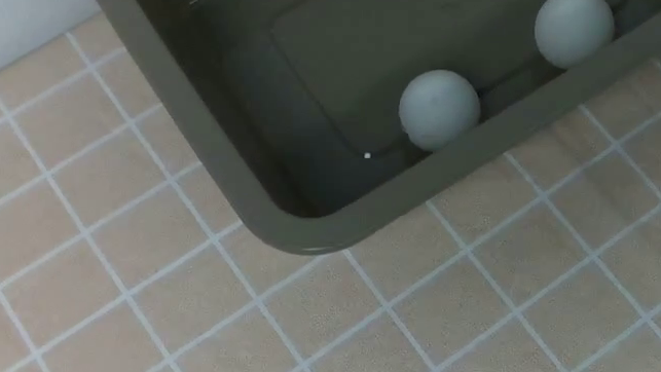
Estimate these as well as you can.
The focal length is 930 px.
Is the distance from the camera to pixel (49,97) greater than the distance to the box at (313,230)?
Yes.

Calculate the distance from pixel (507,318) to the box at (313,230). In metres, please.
0.121 metres.

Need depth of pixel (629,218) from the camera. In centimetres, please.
44.6 centimetres.

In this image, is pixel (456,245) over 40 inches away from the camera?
No.

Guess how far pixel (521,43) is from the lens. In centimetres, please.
49.2 centimetres.

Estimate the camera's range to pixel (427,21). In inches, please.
19.9 inches.

